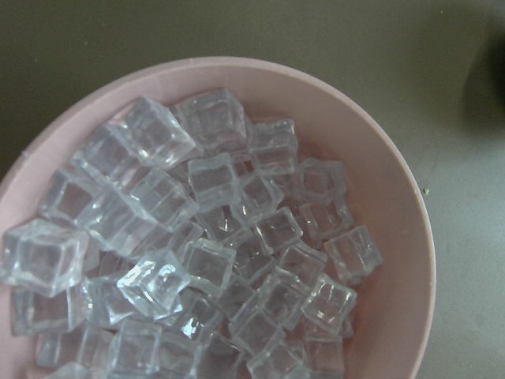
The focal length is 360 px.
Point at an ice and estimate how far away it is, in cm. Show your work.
Pixel: (44, 253)
Endpoints: (34, 291), (53, 224)
Span in pixels = √((53 − 34)² + (291 − 224)²) = 70 px
Real span ≈ 2.7 cm
Distance from the camera = focal length × real span / span in pixels = 360 × 2.7 / 70 = 13.9 cm
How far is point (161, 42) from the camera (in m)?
0.233
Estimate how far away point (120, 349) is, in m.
0.172
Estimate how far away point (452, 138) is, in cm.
31.1
